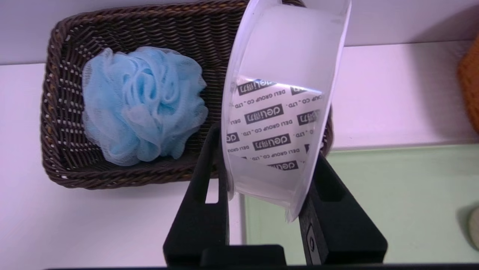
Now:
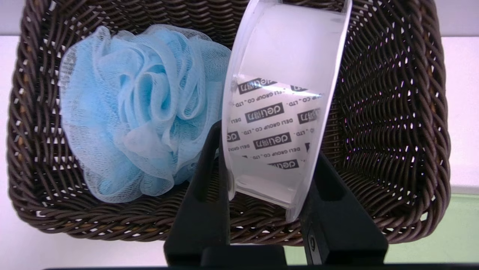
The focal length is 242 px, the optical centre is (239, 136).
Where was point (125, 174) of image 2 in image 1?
[128, 141]
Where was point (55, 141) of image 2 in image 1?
[71, 131]
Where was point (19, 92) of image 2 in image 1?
[47, 95]
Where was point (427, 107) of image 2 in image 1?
hidden
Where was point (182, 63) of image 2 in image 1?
[162, 68]
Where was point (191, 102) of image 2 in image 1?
[169, 92]
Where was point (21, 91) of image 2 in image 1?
[48, 94]
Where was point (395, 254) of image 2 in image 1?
hidden
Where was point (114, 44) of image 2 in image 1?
[117, 57]
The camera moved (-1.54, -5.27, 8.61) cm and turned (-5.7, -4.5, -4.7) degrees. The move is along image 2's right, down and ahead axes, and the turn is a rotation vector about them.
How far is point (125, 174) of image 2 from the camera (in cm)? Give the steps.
Match in image 1: (128, 141)
Lens distortion: small
With the camera's turn undone = (128, 141) rotated by (5.7, 4.5, 4.7) degrees = (151, 109)
Disparity in y = 109 - 174 = -65 px
Pixels from centre = 109 - 136 = -27 px
Depth = (focal length · move down - pixels from centre · move ahead) / disparity = (242 · (-5.27) - (-27) · 8.61) / (-65) = (-1275.34 - (-232.47)) / (-65) = -1042.87 / (-65) = 16.0 cm
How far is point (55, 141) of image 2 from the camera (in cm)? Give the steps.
Match in image 1: (71, 131)
Lens distortion: small
With the camera's turn undone = (71, 131) rotated by (5.7, 4.5, 4.7) degrees = (98, 95)
Disparity in y = 95 - 141 = -46 px
Pixels from centre = 95 - 136 = -41 px
Depth = (focal length · move down - pixels from centre · move ahead) / disparity = (242 · (-5.27) - (-41) · 8.61) / (-46) = (-1275.34 - (-353.01)) / (-46) = -922.33 / (-46) = 20.1 cm
